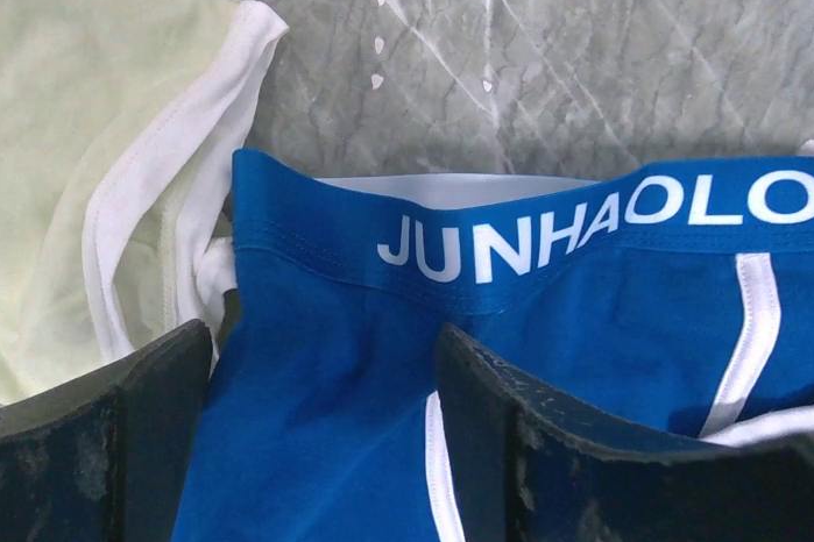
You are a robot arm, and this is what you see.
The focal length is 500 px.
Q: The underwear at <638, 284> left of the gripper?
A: No.
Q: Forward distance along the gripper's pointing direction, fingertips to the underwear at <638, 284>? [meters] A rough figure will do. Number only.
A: 0.02
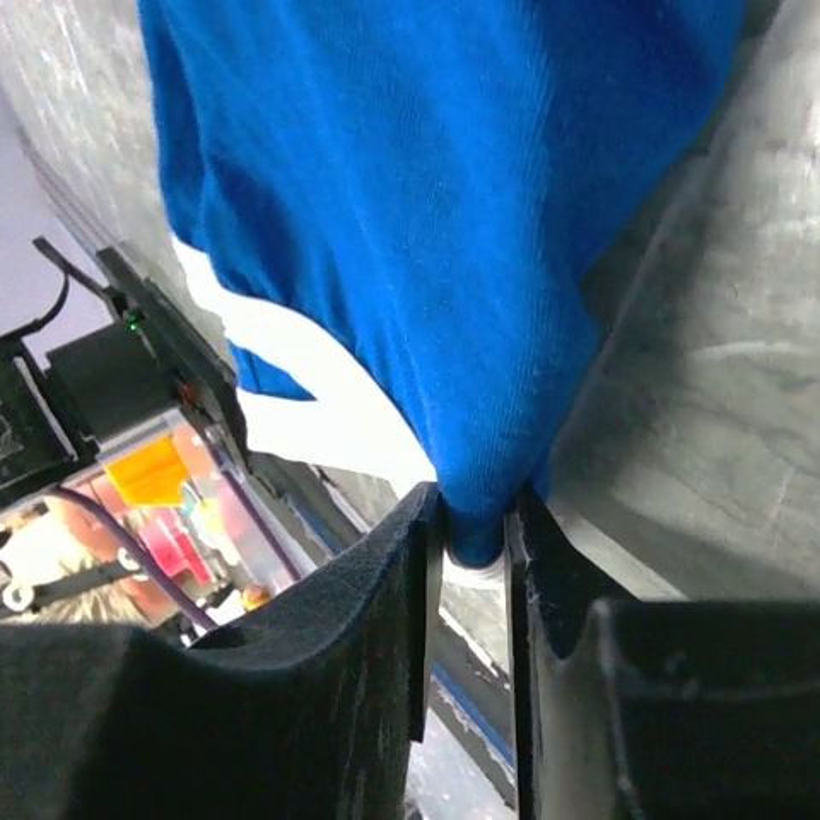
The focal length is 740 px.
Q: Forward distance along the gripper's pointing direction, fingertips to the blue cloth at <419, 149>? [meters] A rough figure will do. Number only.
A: 0.01
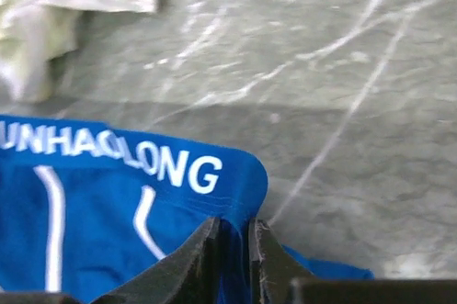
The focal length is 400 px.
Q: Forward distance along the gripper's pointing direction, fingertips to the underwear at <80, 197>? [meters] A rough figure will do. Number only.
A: 0.08
